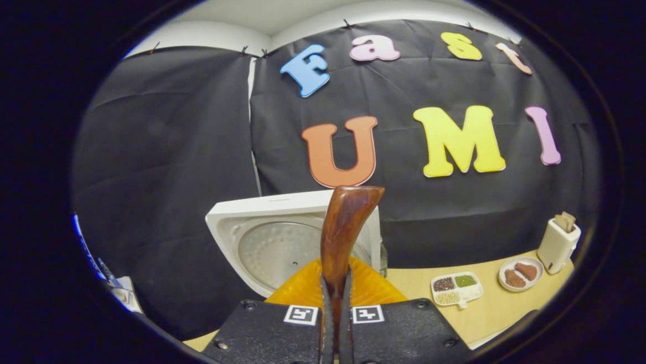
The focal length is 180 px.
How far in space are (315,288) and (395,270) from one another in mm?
612

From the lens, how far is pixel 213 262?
70.5 cm

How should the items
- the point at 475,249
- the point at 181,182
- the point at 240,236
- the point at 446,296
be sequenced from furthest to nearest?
1. the point at 181,182
2. the point at 475,249
3. the point at 446,296
4. the point at 240,236

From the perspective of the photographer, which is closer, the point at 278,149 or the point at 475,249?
the point at 475,249

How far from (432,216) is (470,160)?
0.954 feet

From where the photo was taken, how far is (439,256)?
1.786ft

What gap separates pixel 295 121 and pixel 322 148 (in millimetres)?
218

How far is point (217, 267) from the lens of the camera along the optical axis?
0.71 m

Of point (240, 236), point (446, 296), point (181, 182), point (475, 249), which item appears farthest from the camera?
point (181, 182)

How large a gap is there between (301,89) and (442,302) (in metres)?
1.12

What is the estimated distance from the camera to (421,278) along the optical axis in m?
0.45

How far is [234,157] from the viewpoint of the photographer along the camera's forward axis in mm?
764

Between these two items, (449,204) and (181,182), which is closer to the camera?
(449,204)

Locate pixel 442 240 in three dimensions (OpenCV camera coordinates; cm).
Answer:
(46.4, 25.8, 54.2)

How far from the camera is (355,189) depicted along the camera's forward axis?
95mm

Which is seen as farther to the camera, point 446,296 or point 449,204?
point 449,204

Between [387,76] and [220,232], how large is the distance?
2.732 ft

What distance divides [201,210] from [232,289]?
53.7cm

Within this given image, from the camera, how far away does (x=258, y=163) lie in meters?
0.88

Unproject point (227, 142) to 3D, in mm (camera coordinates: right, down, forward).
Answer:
(-446, -211, 721)

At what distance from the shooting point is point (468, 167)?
1.642 ft

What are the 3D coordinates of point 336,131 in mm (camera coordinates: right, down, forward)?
(56, -242, 715)

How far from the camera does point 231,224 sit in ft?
0.65
